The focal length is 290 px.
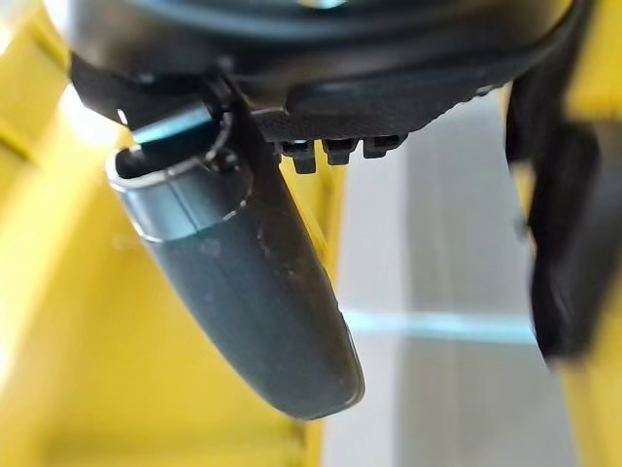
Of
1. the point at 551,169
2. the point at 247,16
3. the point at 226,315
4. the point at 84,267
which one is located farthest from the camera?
the point at 551,169

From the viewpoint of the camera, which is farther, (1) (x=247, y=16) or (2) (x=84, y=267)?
(2) (x=84, y=267)

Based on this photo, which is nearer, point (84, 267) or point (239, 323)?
point (239, 323)

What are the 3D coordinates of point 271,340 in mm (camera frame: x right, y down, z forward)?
(-9, 24, 71)

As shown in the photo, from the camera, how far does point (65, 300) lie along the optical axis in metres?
0.138

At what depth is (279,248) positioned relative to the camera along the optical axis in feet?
0.209

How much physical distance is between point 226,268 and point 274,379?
0.037m

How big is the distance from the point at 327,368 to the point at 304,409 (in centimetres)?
1.8

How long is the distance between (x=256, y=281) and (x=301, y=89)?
3.8 cm

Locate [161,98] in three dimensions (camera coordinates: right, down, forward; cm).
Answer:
(-2.6, -2.5, 5.2)

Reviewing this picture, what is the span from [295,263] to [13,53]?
209mm

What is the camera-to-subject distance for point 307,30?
0.139 ft

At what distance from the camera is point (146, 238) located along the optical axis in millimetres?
57

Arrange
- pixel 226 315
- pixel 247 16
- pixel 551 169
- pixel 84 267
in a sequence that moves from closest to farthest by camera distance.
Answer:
pixel 247 16 < pixel 226 315 < pixel 84 267 < pixel 551 169

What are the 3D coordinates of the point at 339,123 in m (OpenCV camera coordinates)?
(0.006, -0.026, 0.064)

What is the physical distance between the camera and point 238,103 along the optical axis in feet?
0.172

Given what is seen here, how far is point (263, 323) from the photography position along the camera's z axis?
0.225ft

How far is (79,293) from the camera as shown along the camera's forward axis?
143mm

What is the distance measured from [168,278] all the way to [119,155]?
27mm

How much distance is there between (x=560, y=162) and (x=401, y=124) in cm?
22.7

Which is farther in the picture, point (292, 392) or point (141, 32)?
point (292, 392)

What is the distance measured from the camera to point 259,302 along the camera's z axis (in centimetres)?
6.6

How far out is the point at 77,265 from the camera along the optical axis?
0.142m
